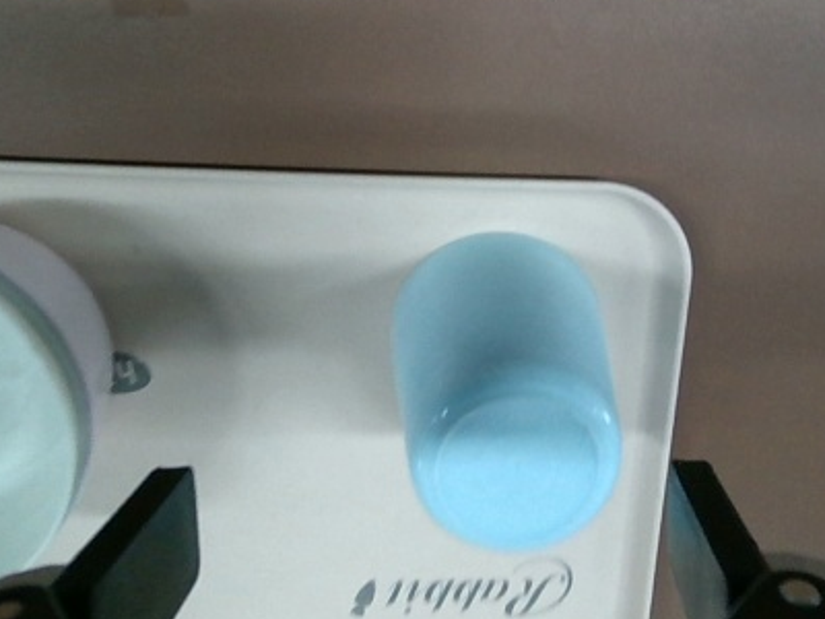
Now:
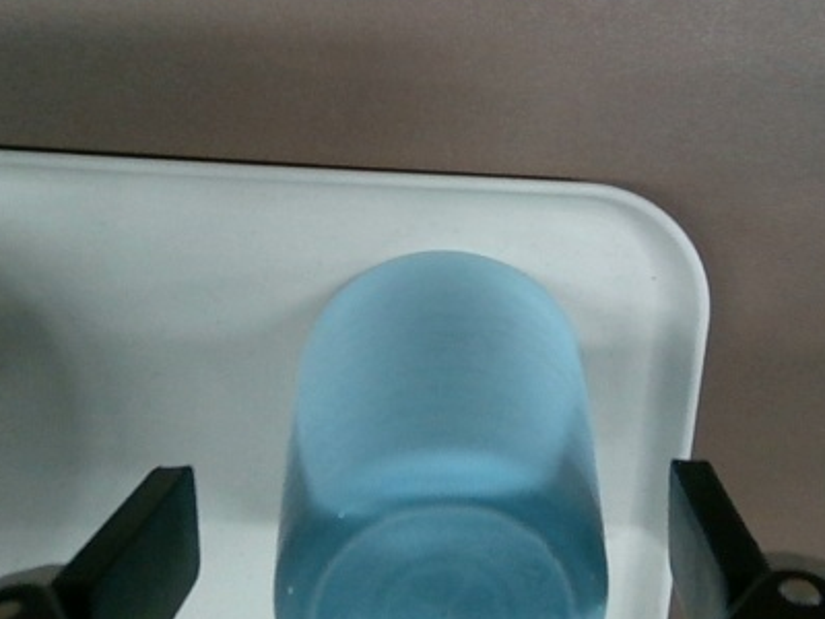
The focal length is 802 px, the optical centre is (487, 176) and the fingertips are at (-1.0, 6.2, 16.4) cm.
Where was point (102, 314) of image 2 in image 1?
[249, 283]
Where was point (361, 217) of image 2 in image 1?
[437, 209]
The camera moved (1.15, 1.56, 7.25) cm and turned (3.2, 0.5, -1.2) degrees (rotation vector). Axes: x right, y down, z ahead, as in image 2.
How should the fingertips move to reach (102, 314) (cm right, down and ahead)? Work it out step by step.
Match in image 1: (249, 283)
Lens distortion: small
With the camera's turn undone = (249, 283) rotated by (-3.2, -0.5, 1.2) degrees = (237, 324)
Disparity in x = 237 − 102 = 135 px
Pixels from centre = 237 − 487 = -250 px
Depth = (focal length × move right − pixels from centre × move ahead) / disparity = (802 × 1.15 − (-250) × 7.25) / 135 = (922.3 − (-1812.5)) / 135 = 2734.8 / 135 = 20.3 cm
Right of the camera = (x − centre x) × depth / focal length = (102 − 487) × 20.3 / 802 = -9.7 cm
Down from the camera = (y − centre y) × depth / focal length = (314 − 176) × 20.3 / 802 = 3.5 cm
Offset = (right, down, depth) − fingertips = (-9.7, 3.5, 20.3) − (-1.0, 6.2, 16.4) = (-8.7, -2.7, 3.9) cm
Would closing now pinch that exact spot? no
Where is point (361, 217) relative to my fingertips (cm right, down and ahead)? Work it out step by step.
Match in image 1: (437, 209)
Lens distortion: small
With the camera's turn undone = (437, 209) rotated by (-3.2, -0.5, 1.2) degrees = (429, 253)
Disparity in x = 429 − 361 = 68 px
Pixels from centre = 429 − 487 = -58 px
Depth = (focal length × move right − pixels from centre × move ahead) / disparity = (802 × 1.15 − (-58) × 7.25) / 68 = (922.3 − (-420.5)) / 68 = 1342.8 / 68 = 19.7 cm
Right of the camera = (x − centre x) × depth / focal length = (361 − 487) × 19.7 / 802 = -3.1 cm
Down from the camera = (y − centre y) × depth / focal length = (217 − 176) × 19.7 / 802 = 1.0 cm
Offset = (right, down, depth) − fingertips = (-3.1, 1.0, 19.7) − (-1.0, 6.2, 16.4) = (-2.1, -5.2, 3.3) cm
Would closing now pinch that exact spot? no
